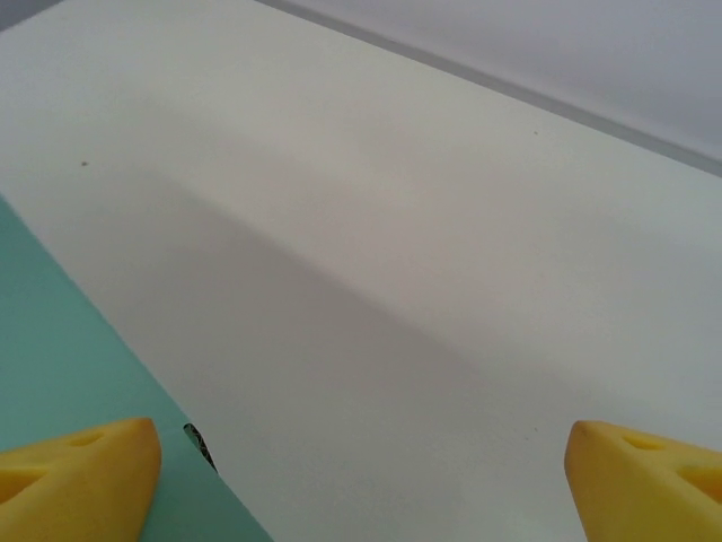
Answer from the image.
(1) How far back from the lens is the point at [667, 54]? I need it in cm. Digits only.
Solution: 36.9
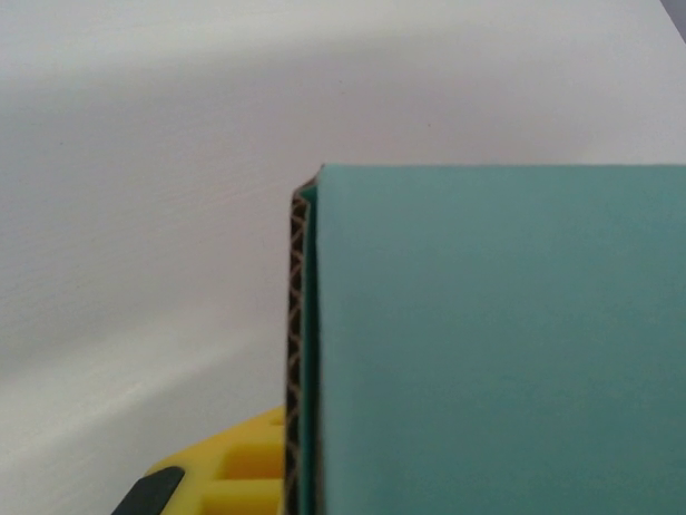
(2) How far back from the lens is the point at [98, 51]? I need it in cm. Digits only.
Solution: 23.1
